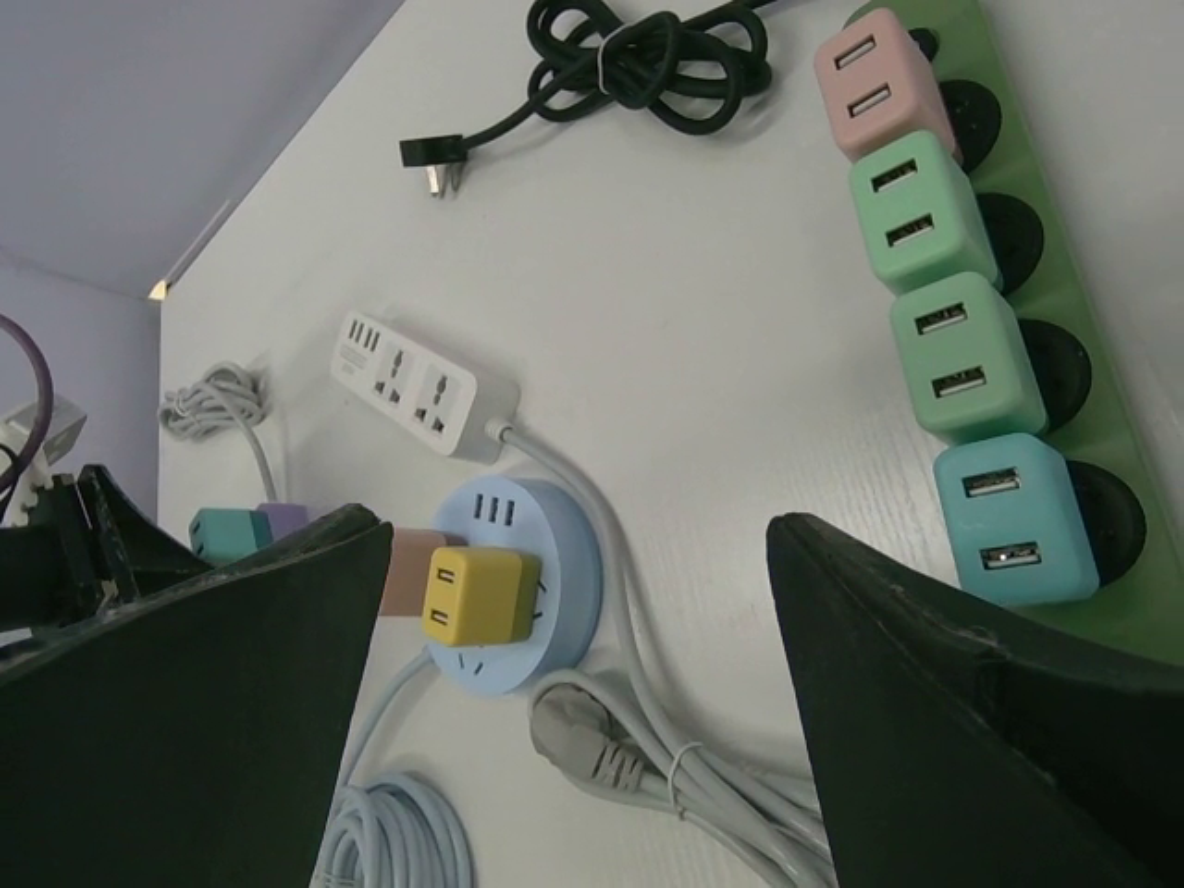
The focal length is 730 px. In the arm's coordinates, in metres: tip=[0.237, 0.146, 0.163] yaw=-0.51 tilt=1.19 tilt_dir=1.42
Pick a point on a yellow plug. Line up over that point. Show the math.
Yellow plug: pixel (478, 602)
Spot straight below the gripper: (865, 550)
Gap right in the picture ≈ -0.142 m
Gap up in the picture ≈ -0.021 m
Picture right, in the arm's axes = (cos(yaw), sin(yaw)) = (cos(-0.51), sin(-0.51)) = (0.873, -0.488)
Picture up, in the arm's axes = (-sin(yaw), cos(yaw)) = (0.488, 0.873)
Move = gap right · picture right + gap up · picture up = -0.142 · (0.873, -0.488) + (-0.021) · (0.488, 0.873) = (-0.134, 0.051) m
Target = tip + move = (0.237, 0.146) + (-0.134, 0.051) = (0.103, 0.197) m
Length of the move = √((-0.134)² + 0.051²) = 0.143 m
Lined up before moving (within 0.02 m)? 0.143 ≥ 0.02, so no
